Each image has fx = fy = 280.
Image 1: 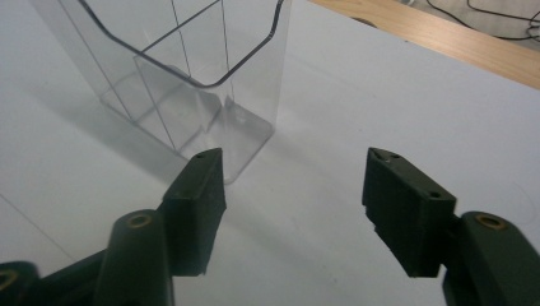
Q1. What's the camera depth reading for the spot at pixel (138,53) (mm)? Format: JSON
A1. {"estimate_mm": 111}

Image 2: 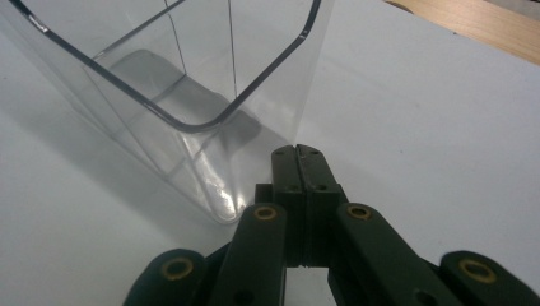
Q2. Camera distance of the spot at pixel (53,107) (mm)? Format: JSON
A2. {"estimate_mm": 162}

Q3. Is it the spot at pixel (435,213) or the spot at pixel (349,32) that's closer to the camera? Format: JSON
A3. {"estimate": "spot at pixel (435,213)"}

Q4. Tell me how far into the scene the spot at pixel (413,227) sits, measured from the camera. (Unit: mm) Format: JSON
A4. {"estimate_mm": 140}

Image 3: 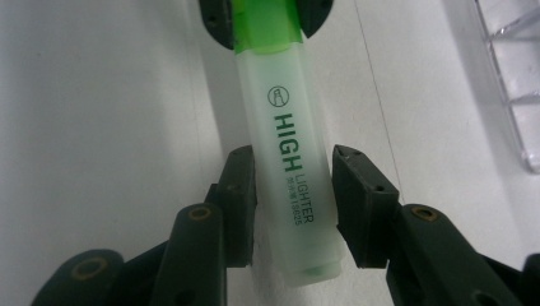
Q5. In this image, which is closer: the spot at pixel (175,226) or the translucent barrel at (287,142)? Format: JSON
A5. {"estimate": "spot at pixel (175,226)"}

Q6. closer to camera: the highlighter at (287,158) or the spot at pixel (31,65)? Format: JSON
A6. {"estimate": "highlighter at (287,158)"}

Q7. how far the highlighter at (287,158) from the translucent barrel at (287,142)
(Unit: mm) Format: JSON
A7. {"estimate_mm": 5}

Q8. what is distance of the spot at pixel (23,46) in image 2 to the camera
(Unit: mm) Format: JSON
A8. {"estimate_mm": 178}

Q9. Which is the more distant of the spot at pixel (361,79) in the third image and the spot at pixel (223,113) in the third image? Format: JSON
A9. {"estimate": "spot at pixel (361,79) in the third image"}

